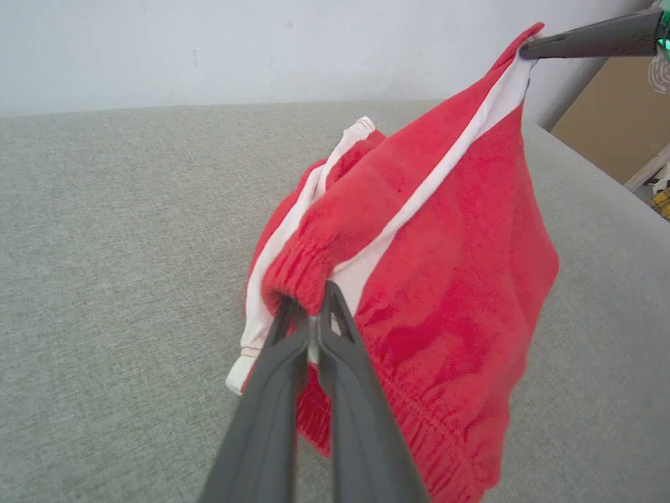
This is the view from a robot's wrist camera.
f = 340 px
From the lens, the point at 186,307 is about 18.0 centimeters away.
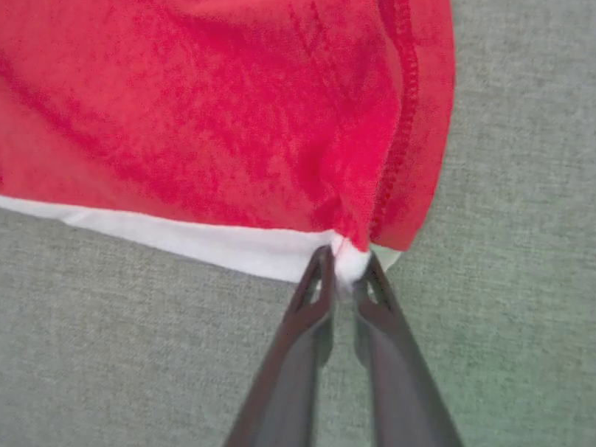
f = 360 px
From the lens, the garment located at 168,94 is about 11.2 centimeters away.
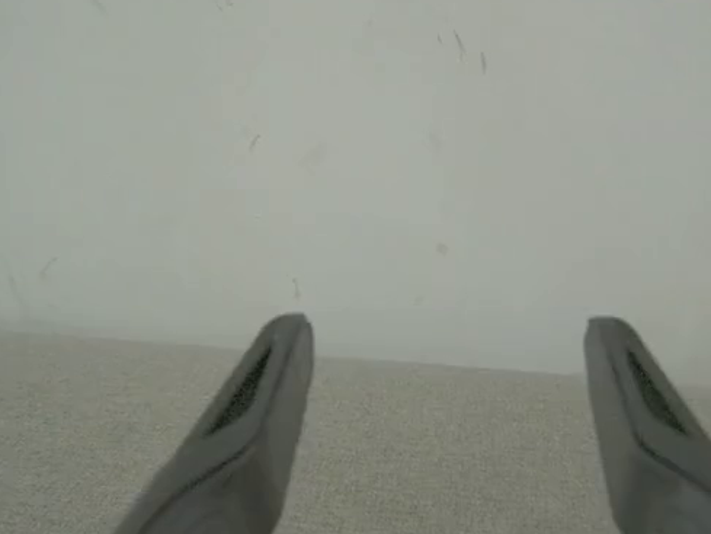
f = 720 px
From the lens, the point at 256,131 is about 56.6 centimeters away.
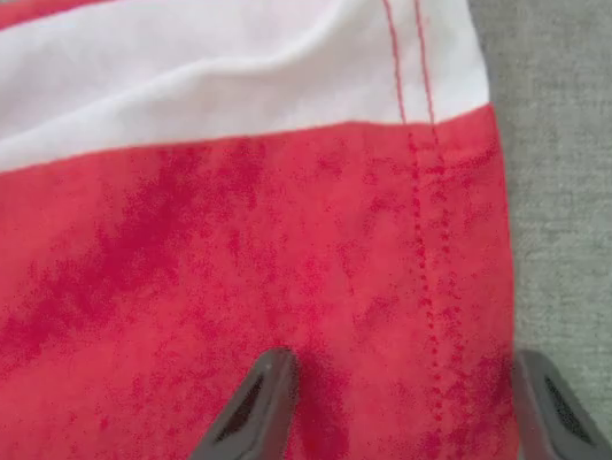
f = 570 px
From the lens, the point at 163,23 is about 12.5 centimeters away.
